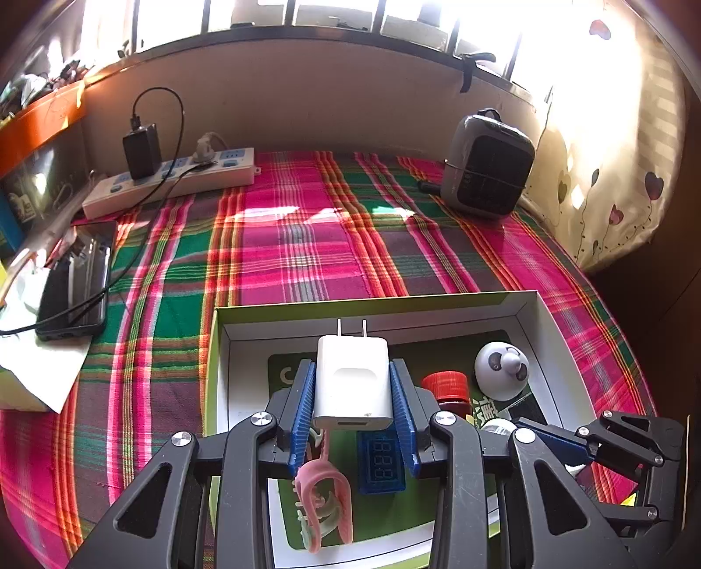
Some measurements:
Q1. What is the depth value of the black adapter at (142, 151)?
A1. 22.1 cm

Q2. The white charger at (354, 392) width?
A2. 3.0 cm

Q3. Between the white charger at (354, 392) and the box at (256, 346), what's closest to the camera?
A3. The white charger

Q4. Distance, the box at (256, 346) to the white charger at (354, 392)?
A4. 8.5 cm

